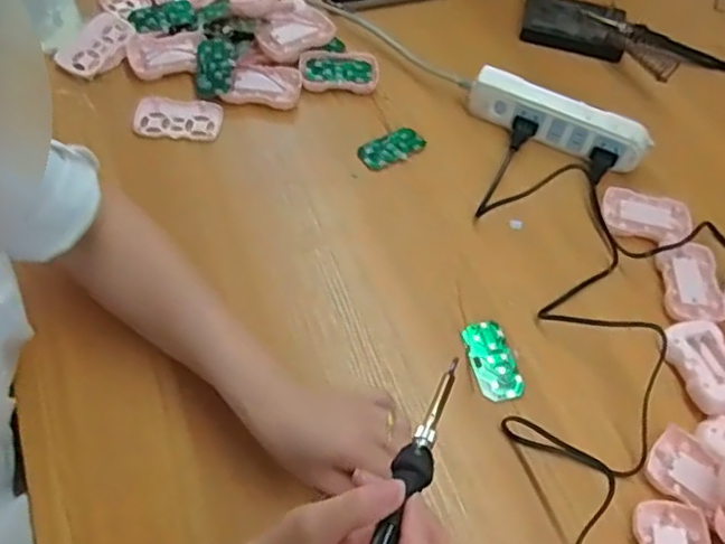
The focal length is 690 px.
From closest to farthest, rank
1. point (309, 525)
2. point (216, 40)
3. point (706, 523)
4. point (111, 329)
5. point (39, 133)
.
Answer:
point (39, 133) < point (309, 525) < point (706, 523) < point (111, 329) < point (216, 40)

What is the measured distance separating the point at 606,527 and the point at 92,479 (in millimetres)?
399

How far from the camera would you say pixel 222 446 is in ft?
1.868

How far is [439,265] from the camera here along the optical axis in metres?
0.662

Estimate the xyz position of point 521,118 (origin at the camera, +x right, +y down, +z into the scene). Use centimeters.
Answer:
(17.4, -16.8, 75.6)

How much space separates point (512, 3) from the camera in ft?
2.978

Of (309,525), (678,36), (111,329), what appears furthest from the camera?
(678,36)

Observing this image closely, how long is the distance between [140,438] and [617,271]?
0.462 metres

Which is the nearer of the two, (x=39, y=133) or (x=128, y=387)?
(x=39, y=133)

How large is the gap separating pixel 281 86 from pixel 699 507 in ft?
1.886

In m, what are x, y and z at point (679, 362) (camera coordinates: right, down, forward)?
(0.279, 0.079, 0.609)

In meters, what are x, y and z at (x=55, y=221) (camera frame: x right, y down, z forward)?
(-0.227, -0.038, 0.513)

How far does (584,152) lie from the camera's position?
2.448 feet

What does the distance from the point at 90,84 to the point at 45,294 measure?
0.304 metres

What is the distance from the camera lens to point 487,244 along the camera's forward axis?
0.683 meters

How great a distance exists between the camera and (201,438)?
0.572m

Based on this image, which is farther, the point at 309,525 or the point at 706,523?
the point at 706,523

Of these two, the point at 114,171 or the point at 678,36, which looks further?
the point at 678,36

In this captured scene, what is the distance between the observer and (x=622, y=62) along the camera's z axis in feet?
2.803

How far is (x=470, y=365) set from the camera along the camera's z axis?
23.44 inches

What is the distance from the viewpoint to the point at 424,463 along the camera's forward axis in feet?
1.267

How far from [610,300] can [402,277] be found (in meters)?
0.198

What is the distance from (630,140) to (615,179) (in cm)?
4.4
